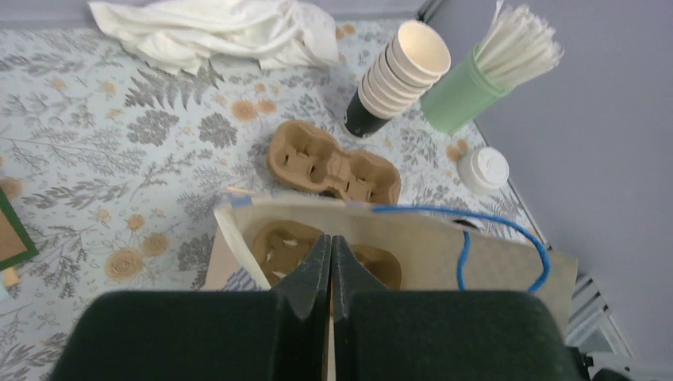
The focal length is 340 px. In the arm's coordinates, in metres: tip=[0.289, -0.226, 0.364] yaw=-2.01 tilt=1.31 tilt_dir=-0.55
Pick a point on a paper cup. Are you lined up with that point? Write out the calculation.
Paper cup: at (419, 47)
Going straight down, the gripper lands at: (232, 308)
Gap right in the picture: about 0.184 m
Gap up in the picture: about 0.335 m
Picture right, in the arm's axes = (cos(yaw), sin(yaw)) = (cos(-2.01), sin(-2.01)) = (-0.425, -0.905)
Picture up, in the arm's axes = (-sin(yaw), cos(yaw)) = (0.905, -0.425)
Move = gap right * picture right + gap up * picture up = 0.184 * (-0.425, -0.905) + 0.335 * (0.905, -0.425) = (0.225, -0.309) m
Target = tip + move = (0.289, -0.226) + (0.225, -0.309) = (0.514, -0.535) m
Length of the move = sqrt(0.225^2 + (-0.309)^2) = 0.382 m
Lined up (within 0.02 m)? 0.382 >= 0.02, so no
